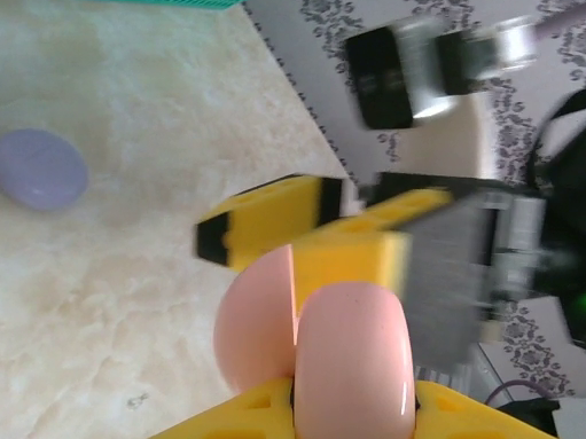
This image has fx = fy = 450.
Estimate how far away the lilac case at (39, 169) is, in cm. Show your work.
Real size ~ 4.8 cm
Edge pixels: (39, 130), (39, 210)
Size in pixels = 210 - 130 = 80 px
Distance from the camera = focal length * real size / size in pixels = 450 * 4.8 / 80 = 27.0 cm
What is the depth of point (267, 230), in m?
0.194
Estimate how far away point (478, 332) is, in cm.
15.2
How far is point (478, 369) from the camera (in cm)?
73.4
